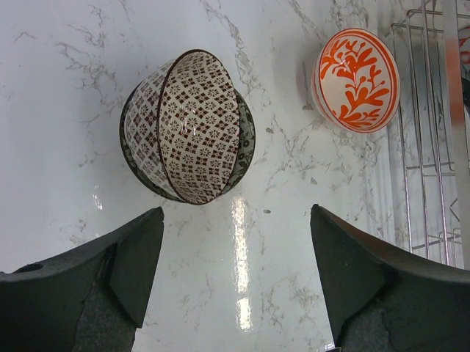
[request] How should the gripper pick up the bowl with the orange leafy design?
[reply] Grip it gently by the rim and lift it slowly, since it could chip or break if dropped.
[request] How far is the grey-brown patterned bowl @ (187, 135) in front of your fingers, counting only the gripper's forward direction? Report lengths in inches. Use a full sentence.
[reply] The along-axis distance from the fingertips to the grey-brown patterned bowl @ (187, 135) works out to 4.9 inches.
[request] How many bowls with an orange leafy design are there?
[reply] There is one bowl with an orange leafy design.
[request] Lateral shift needed to align the end effector with the grey-brown patterned bowl @ (187, 135)? Report lengths in inches. Use a full sentence.
[reply] Relative to the jaws, the side-to-side position of the grey-brown patterned bowl @ (187, 135) is 1.8 inches left.
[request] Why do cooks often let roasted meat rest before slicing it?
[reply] Resting helps the meat keep more of its juices when it is cut.
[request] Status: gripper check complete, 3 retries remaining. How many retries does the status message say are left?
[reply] 3 retries
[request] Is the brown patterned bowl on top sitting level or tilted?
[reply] It is tilted on its side, resting in a darker bowl.
